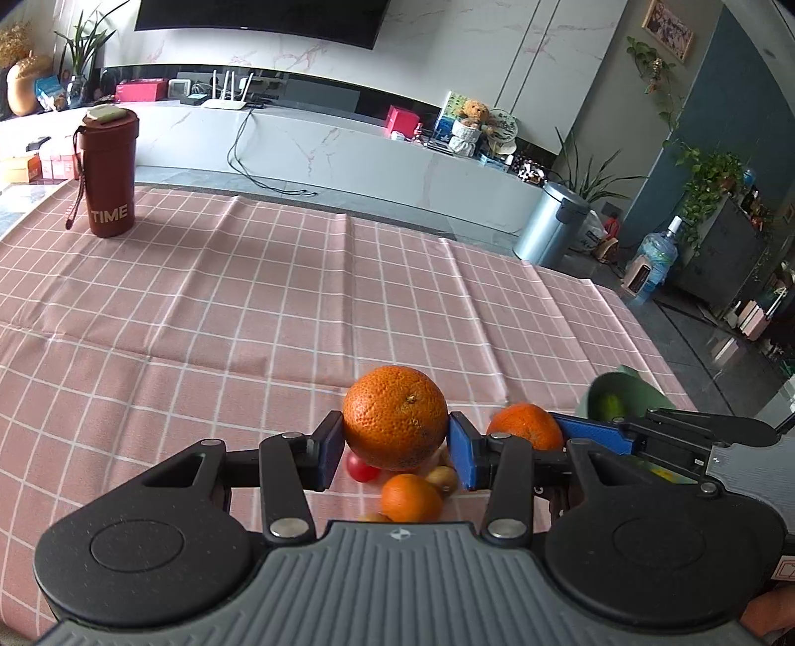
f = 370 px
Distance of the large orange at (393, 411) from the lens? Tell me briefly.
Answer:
0.132 metres, roughly.
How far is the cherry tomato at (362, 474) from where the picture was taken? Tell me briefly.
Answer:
0.252 metres.
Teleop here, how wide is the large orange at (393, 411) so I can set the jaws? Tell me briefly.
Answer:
The large orange at (393, 411): about 0.039 metres.
